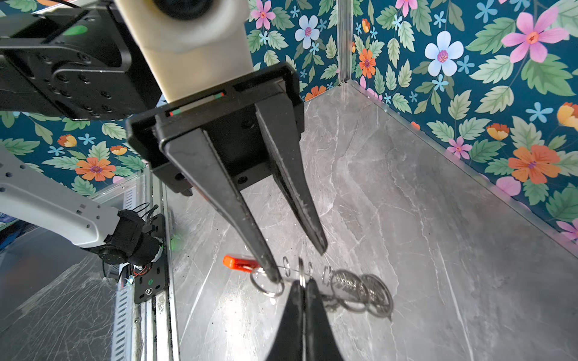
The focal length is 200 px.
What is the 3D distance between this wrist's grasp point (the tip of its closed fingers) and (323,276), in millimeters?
350

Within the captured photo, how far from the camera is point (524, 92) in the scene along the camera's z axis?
0.358m

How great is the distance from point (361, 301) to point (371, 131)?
423mm

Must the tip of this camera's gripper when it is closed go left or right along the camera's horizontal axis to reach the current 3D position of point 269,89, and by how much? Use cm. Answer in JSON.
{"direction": "left", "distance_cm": 1.9}

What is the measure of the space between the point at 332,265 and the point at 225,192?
375mm

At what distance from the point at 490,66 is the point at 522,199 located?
0.887 feet

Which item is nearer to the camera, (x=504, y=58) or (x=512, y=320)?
(x=512, y=320)

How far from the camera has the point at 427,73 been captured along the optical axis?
0.507m

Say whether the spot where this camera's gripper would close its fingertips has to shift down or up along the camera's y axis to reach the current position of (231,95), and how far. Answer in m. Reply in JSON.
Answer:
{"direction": "up", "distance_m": 0.093}

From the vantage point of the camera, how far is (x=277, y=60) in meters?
0.671

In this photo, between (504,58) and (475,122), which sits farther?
(475,122)

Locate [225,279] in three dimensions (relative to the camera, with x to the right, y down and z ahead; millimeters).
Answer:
(-167, 214, 441)

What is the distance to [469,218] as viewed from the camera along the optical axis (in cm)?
42.2

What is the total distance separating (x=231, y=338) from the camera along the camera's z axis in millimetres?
379

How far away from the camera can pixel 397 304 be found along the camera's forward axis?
1.196ft

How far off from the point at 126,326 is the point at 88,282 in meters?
0.170

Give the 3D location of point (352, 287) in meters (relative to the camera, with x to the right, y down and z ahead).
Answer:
(0.096, 0.203, 0.391)

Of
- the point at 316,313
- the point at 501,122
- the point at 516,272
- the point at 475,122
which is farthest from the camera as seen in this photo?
the point at 475,122

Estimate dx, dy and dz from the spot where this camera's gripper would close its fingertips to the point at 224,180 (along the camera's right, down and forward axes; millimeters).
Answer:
(-37, -48, 5)

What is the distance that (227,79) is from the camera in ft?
0.404

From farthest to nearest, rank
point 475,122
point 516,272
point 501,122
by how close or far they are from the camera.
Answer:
point 475,122 → point 501,122 → point 516,272

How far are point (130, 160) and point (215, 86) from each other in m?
0.725

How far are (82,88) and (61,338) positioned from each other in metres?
0.586

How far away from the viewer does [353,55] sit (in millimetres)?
732

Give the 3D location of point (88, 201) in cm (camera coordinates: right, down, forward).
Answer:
(-37.1, 4.3, 35.0)

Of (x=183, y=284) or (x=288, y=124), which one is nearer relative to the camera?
(x=288, y=124)

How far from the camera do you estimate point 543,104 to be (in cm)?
34.2
